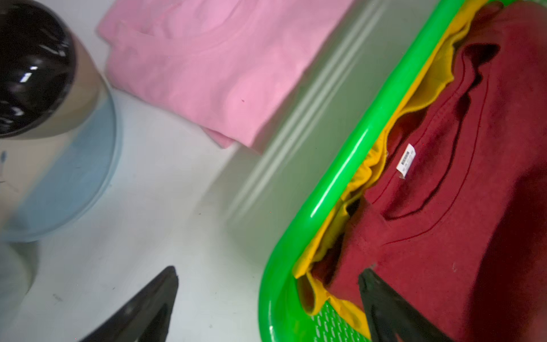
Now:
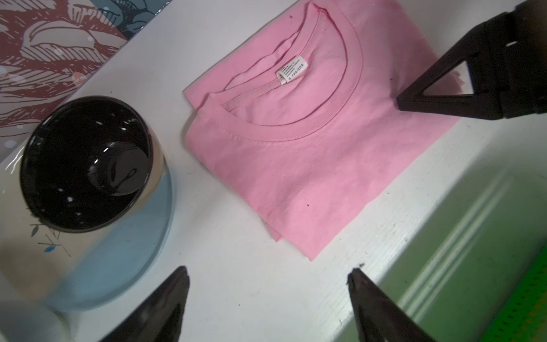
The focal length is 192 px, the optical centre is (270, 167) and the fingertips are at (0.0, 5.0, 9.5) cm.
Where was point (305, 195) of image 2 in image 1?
[238, 92]
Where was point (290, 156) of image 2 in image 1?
[216, 61]
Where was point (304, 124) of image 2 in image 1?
[224, 28]
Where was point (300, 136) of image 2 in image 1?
[222, 40]
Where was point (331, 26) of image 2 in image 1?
out of view
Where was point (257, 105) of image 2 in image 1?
[171, 19]
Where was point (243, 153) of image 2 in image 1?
[169, 71]
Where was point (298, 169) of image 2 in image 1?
[227, 71]
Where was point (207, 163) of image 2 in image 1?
[136, 90]
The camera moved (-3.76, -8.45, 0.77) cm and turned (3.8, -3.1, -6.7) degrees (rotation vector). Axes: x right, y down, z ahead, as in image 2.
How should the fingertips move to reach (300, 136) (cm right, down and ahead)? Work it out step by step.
Match in image 1: (222, 40)
Lens distortion: small, but non-square pixels can throw off triangulation
Estimated depth ≈ 21.2 cm
Right of the camera ≈ 3.2 cm
Down from the camera ≈ -3.3 cm
Offset = (right, down, depth) − fingertips = (3.2, -3.3, 21.2) − (0.0, 5.0, 9.5) = (3.2, -8.3, 11.7) cm
Would the fingertips close on that exact spot? no
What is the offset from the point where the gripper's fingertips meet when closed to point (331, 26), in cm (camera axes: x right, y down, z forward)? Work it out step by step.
Match in image 1: out of view, so can't triangulate
Estimated depth ≈ 23.7 cm
Right of the camera ≈ 7.5 cm
Down from the camera ≈ -16.3 cm
Offset = (right, down, depth) − fingertips = (7.5, -16.3, 23.7) − (0.0, 5.0, 9.5) = (7.5, -21.3, 14.2) cm
Would the fingertips close on that exact spot? no
